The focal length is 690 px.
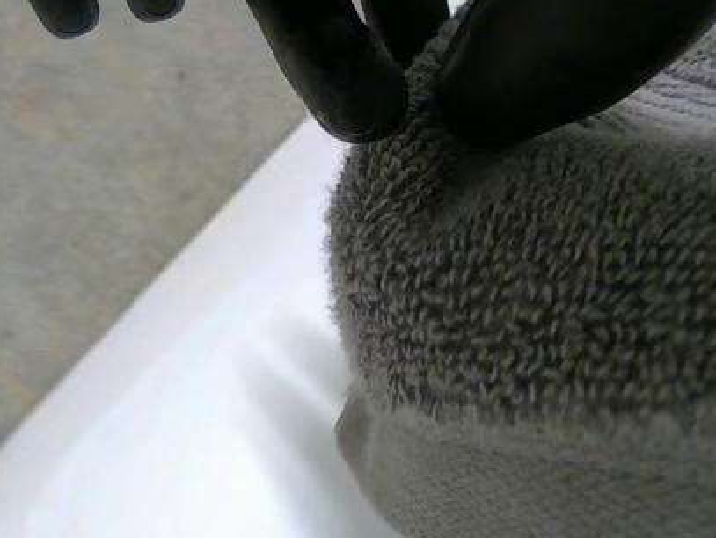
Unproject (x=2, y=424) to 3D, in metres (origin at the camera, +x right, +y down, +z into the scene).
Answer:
(-0.279, 0.122, 0.551)

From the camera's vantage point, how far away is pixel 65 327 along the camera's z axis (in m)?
0.56

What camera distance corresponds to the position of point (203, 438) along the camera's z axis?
0.34m

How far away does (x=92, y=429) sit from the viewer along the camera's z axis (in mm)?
444

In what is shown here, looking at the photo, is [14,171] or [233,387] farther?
[14,171]

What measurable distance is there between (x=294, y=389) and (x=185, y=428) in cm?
8.1

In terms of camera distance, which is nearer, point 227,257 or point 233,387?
point 233,387

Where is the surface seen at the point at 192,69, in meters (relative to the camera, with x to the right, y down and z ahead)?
(-0.136, -0.164, 0.556)

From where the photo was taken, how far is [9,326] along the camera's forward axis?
0.54 meters

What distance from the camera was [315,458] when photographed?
0.27m

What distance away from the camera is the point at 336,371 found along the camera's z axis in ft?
0.97

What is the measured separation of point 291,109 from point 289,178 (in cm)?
10.5

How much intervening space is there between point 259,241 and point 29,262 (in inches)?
7.88

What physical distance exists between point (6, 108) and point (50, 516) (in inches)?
11.49

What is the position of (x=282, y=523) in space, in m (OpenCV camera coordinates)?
(-0.027, 0.092, 0.258)

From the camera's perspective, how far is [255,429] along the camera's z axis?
310mm

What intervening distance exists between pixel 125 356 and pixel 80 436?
0.07 m

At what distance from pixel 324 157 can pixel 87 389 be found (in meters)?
0.24

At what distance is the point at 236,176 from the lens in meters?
0.59

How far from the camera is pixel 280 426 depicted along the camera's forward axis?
0.30 m
